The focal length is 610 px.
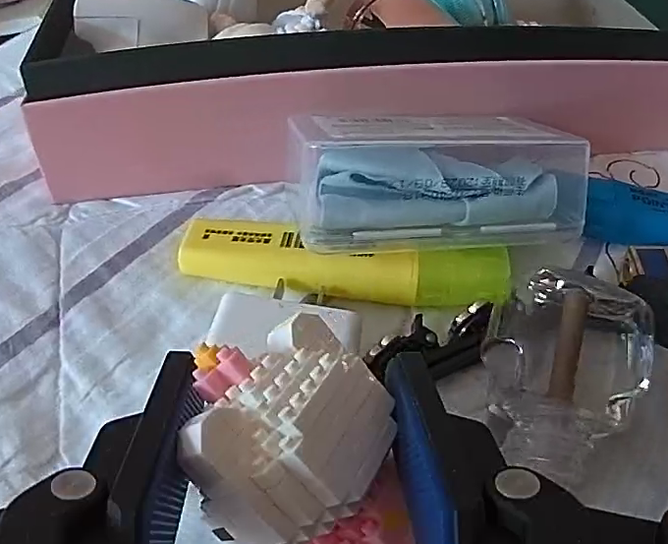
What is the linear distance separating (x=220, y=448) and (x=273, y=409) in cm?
1.1

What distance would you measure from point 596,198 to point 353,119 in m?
0.09

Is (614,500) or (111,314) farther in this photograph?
(111,314)

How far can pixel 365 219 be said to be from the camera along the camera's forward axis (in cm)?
17.8

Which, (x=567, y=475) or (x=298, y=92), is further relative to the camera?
(x=298, y=92)

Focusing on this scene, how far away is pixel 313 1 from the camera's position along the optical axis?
23.4 centimetres

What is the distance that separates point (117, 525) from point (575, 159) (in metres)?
0.16

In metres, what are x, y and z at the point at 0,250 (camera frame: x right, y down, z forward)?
(-0.117, -0.006, 0.189)

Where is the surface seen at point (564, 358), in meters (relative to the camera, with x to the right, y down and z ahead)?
(0.060, 0.023, 0.149)

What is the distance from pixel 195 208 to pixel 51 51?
78 millimetres

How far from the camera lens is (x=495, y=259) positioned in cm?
18.0

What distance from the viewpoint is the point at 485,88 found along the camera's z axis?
20.6 cm

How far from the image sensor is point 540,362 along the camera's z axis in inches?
5.93

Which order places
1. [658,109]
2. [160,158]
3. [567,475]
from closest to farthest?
[567,475] → [160,158] → [658,109]

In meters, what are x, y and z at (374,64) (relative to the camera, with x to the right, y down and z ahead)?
(0.014, -0.069, 0.195)

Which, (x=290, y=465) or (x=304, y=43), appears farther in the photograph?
(x=304, y=43)

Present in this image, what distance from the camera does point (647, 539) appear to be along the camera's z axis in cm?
7.3

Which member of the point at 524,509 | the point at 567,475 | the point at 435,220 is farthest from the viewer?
the point at 435,220

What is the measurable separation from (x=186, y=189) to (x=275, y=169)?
3.4 cm

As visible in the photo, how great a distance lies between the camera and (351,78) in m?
0.20

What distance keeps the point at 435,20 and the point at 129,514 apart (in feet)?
0.72

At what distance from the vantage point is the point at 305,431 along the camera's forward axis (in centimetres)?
9.7

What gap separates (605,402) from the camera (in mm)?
149
